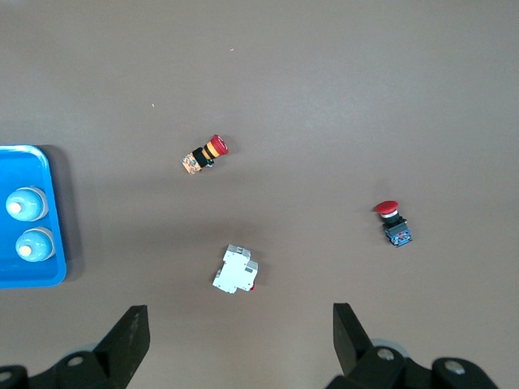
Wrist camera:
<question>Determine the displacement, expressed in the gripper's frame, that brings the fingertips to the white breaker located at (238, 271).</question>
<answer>2.6cm to the left, 12.3cm down, 39.1cm forward</answer>
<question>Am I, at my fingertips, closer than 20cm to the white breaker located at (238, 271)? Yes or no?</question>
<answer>no</answer>
